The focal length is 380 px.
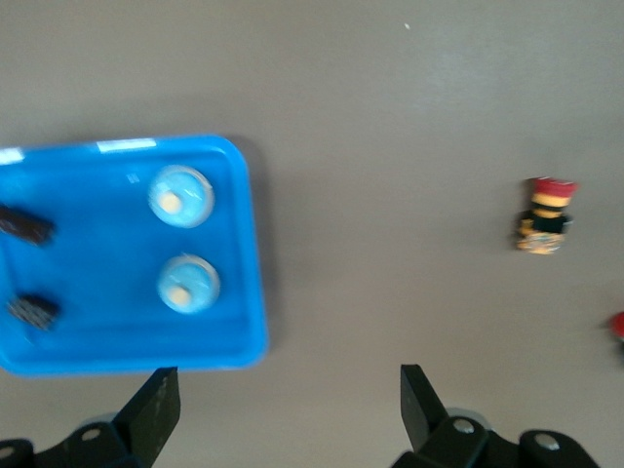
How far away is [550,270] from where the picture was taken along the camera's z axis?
0.426 m

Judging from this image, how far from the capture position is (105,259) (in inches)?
17.31

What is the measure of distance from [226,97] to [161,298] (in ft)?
0.804

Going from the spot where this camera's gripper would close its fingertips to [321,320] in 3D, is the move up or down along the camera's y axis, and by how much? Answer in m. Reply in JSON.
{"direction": "down", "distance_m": 0.042}

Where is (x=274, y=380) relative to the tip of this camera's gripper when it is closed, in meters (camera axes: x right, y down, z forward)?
(-0.040, 0.124, 0.312)

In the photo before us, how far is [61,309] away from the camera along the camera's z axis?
0.459 metres

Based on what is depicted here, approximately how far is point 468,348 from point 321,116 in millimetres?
323

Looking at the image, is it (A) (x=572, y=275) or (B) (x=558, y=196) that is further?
(A) (x=572, y=275)

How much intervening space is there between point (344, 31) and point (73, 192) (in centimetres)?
34.0

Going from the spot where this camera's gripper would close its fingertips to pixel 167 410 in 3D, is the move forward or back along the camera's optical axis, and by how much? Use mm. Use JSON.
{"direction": "back", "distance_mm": 26}

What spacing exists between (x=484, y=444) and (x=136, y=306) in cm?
44.3

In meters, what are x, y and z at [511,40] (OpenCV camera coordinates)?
(0.193, -0.191, 0.366)

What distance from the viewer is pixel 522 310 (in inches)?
17.32

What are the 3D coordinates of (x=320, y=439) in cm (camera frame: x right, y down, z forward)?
(0.8, 27.0, 49.7)

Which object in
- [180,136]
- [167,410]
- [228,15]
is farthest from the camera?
[180,136]

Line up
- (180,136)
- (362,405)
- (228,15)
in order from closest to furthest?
1. (228,15)
2. (180,136)
3. (362,405)

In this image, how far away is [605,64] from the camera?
36.9 centimetres

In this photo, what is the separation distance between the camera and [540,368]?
0.459m

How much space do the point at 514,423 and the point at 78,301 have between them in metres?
0.568

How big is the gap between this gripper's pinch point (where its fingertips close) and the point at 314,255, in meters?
0.270

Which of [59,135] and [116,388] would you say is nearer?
[59,135]

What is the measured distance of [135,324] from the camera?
1.513 feet

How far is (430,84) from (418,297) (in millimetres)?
234

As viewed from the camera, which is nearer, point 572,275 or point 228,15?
point 228,15

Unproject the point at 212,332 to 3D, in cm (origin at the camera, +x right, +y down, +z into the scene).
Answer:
(-12.4, 11.9, 45.8)

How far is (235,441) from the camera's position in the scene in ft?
1.651

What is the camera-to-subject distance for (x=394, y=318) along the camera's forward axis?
1.470 ft
